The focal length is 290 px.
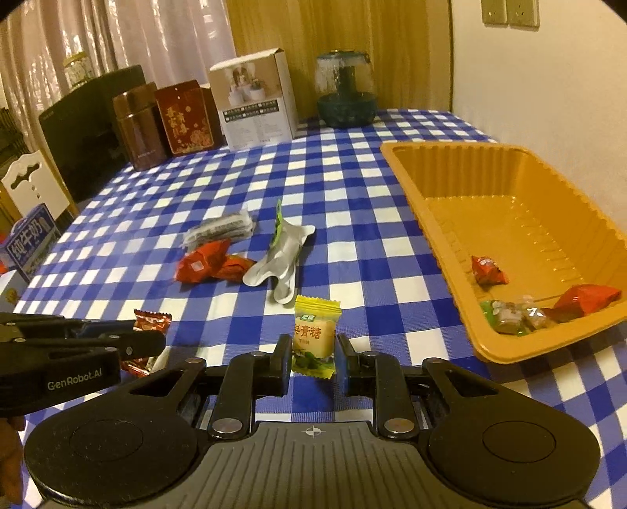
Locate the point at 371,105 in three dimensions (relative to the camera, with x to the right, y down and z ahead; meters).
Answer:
(0.120, -0.340, 0.523)

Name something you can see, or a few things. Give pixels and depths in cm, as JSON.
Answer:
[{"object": "yellow candy", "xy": [314, 337], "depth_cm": 14.1}, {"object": "orange tray", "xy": [431, 235], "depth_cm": 18.5}]

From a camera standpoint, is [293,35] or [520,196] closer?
[520,196]

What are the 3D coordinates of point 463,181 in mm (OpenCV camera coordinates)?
(187, -111, 317)

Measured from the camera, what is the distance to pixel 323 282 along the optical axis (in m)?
0.26

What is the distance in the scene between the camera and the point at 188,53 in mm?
1094

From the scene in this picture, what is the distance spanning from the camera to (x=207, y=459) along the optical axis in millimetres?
46

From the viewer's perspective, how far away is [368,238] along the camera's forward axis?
0.965 ft

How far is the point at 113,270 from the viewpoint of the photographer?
0.32 meters

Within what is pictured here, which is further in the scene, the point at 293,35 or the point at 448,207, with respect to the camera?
the point at 293,35

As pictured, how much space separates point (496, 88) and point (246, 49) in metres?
0.54

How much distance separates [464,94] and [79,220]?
2.923ft

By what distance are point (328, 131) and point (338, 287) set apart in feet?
1.40

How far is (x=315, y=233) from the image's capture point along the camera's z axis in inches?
12.30

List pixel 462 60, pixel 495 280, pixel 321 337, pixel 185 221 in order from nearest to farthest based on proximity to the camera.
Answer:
pixel 321 337
pixel 495 280
pixel 185 221
pixel 462 60

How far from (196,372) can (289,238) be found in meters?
0.21

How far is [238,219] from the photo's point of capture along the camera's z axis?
0.32 meters

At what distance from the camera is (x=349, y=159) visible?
441 mm
